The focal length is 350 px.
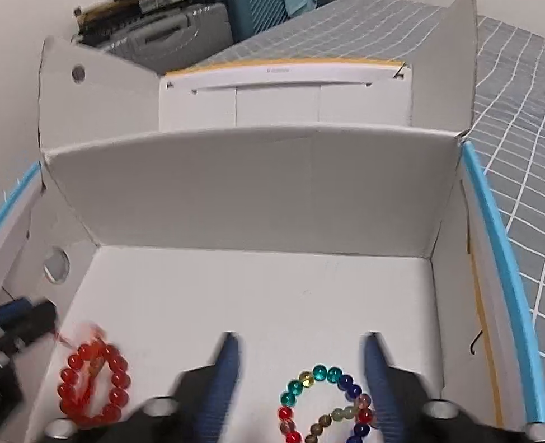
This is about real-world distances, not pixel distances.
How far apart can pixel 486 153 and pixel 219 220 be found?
0.351 meters

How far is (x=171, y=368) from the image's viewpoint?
0.230 metres

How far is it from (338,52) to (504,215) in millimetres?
590

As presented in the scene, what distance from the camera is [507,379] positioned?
10.2cm

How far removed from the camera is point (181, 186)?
0.258 m

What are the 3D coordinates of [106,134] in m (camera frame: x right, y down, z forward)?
(-0.185, -0.099, 0.345)

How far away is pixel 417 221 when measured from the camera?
0.788 ft

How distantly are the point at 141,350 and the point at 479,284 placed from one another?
0.788ft

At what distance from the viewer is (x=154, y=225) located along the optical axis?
296 mm

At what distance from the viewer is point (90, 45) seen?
714 mm

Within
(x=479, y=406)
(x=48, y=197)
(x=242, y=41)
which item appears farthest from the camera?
(x=242, y=41)

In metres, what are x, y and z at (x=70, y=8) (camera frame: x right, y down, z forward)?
(-0.581, -0.615, 0.712)

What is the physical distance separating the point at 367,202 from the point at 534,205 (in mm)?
232

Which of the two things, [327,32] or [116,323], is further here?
[327,32]

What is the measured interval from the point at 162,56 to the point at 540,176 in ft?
2.769

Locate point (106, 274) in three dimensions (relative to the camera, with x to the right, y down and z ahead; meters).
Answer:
(-0.163, 0.047, 0.307)

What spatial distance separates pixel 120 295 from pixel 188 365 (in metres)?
0.101

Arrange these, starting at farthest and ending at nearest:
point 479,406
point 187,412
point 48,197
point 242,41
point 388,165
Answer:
point 242,41 → point 48,197 → point 388,165 → point 479,406 → point 187,412

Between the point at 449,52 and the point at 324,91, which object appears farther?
the point at 324,91

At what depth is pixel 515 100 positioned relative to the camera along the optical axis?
20.17 inches

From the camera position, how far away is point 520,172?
13.83 inches

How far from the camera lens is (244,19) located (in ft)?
2.965

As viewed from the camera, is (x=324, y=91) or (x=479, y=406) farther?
(x=324, y=91)
